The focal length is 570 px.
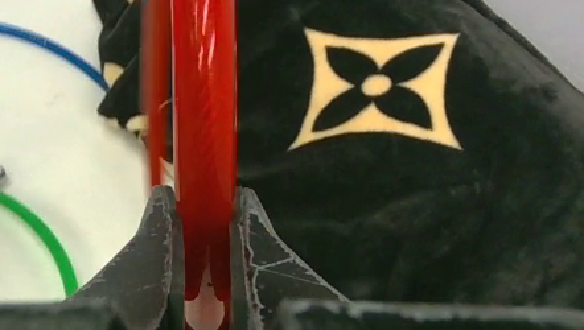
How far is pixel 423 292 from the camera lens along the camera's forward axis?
47.7 cm

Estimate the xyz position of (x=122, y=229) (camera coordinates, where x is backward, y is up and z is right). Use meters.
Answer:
(-0.558, -0.064, -0.170)

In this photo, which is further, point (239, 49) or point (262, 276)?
point (239, 49)

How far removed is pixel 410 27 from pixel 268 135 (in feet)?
0.502

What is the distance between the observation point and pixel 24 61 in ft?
2.120

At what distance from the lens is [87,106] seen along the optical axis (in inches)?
25.19

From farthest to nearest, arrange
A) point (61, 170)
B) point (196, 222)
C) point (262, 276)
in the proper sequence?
point (61, 170) → point (196, 222) → point (262, 276)

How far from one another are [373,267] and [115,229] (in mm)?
250

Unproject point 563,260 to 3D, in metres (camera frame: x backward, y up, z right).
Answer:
(-0.457, -0.070, 0.199)

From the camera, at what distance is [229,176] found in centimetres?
11.4

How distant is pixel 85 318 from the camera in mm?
34

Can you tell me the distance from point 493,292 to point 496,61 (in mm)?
188

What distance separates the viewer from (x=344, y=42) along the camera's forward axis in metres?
0.497

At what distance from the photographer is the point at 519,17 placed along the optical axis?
585 millimetres

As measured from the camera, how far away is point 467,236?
46.3cm

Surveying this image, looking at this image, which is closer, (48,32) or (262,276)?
(262,276)

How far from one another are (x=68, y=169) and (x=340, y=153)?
0.945ft

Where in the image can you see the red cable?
[192, 13]
